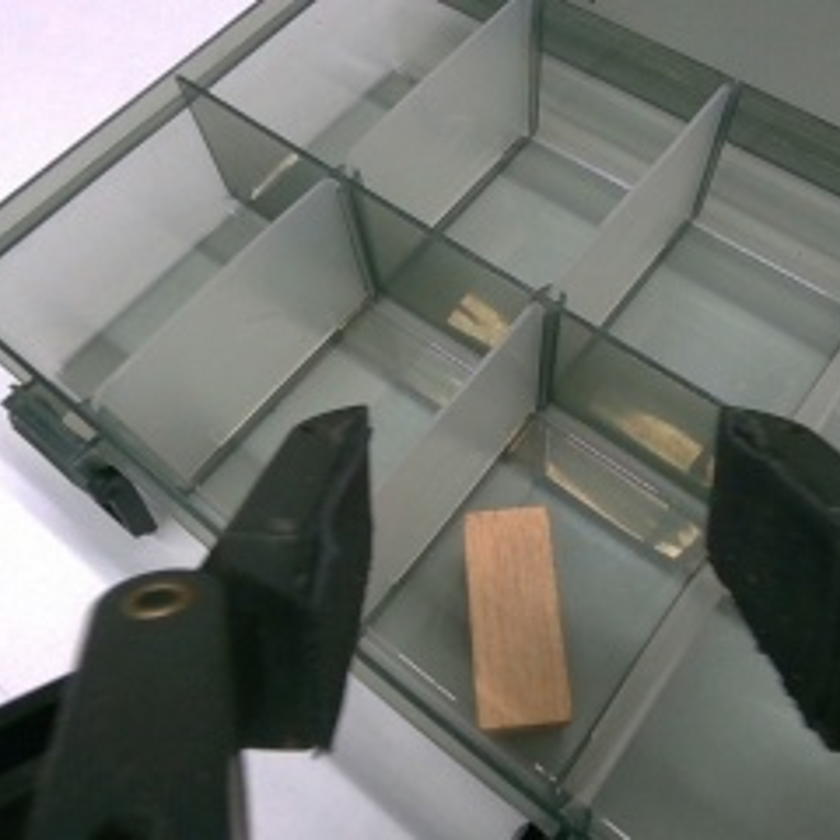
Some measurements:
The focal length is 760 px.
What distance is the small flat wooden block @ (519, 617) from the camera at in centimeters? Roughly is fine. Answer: 12
